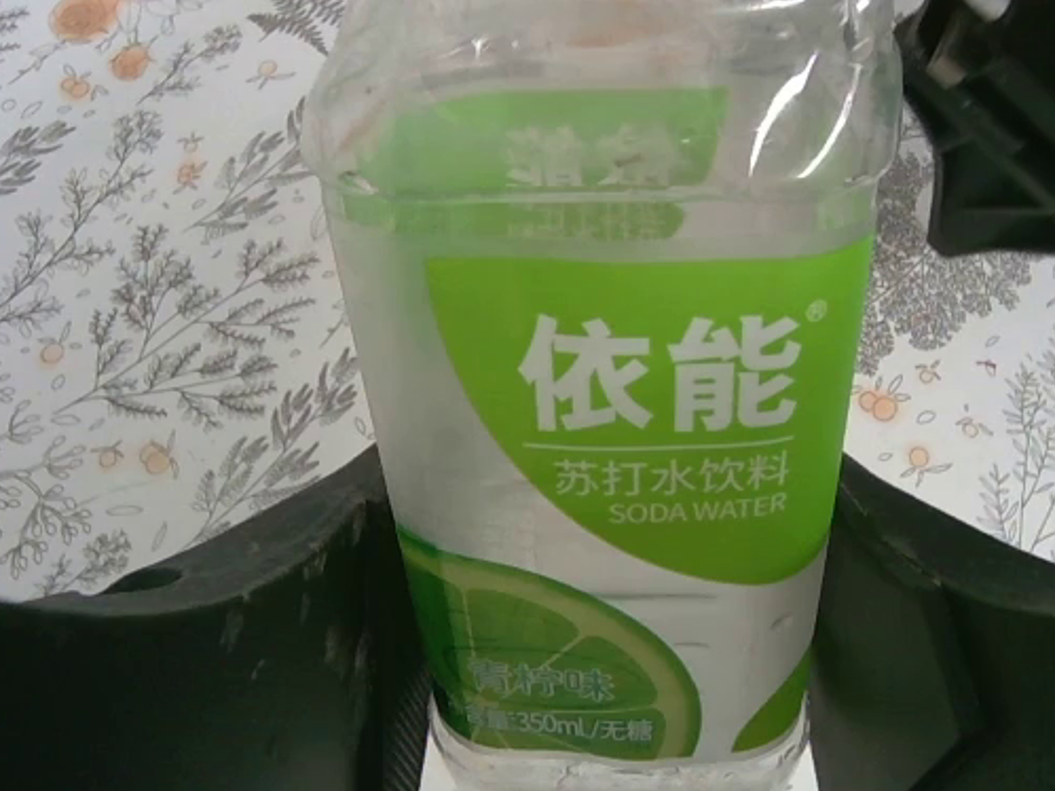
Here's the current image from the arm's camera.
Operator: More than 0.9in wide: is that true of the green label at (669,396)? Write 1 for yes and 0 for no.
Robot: 1
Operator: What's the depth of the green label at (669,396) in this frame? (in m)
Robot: 0.08m from the camera.
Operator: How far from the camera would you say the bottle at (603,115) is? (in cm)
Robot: It's about 7cm away.
